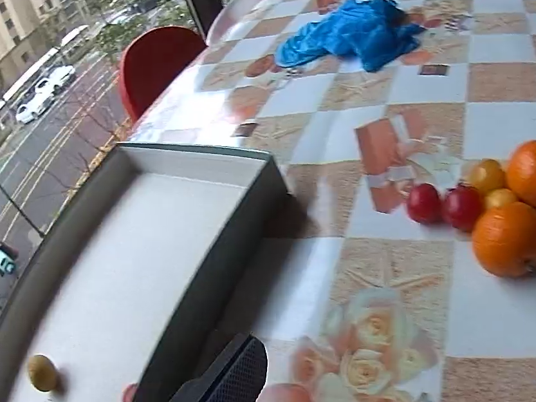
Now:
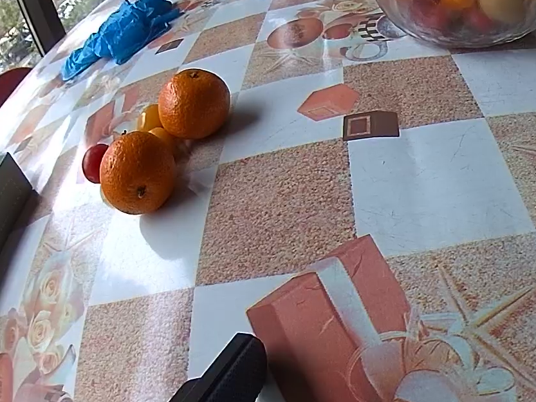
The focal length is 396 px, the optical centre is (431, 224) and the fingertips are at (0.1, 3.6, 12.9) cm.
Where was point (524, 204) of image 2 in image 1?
out of view
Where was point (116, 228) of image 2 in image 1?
[462, 279]
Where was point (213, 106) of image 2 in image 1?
out of view
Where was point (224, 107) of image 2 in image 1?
out of view
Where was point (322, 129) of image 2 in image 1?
out of view
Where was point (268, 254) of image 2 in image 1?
out of view
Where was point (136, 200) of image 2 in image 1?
[519, 269]
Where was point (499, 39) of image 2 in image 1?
out of view
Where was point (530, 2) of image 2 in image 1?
out of view
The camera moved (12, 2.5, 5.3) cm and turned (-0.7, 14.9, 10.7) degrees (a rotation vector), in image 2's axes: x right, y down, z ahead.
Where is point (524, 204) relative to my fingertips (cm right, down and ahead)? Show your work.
Match in image 1: out of view, so can't triangulate
Depth by eye ≈ 14.6 cm
Right of the camera = (x - centre x) × depth / focal length = (524 - 431) × 14.6 / 396 = 3.4 cm
Down from the camera = (y - centre y) × depth / focal length = (204 - 224) × 14.6 / 396 = -0.7 cm
From the fingertips = (right, down, depth) - fingertips = (3.4, -0.7, 14.6) - (0.1, 3.6, 12.9) = (3.3, -4.3, 1.7) cm
Between the fingers? no
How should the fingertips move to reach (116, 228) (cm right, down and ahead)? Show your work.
Match in image 1: (462, 279)
Lens distortion: too large to triangulate
Depth by eye ≈ 14.4 cm
Right of the camera ≈ -15.0 cm
Down from the camera ≈ 0.2 cm
From the fingertips = (right, down, depth) - fingertips = (-15.0, 0.2, 14.4) - (0.1, 3.6, 12.9) = (-15.1, -3.4, 1.5) cm
Between the fingers? no
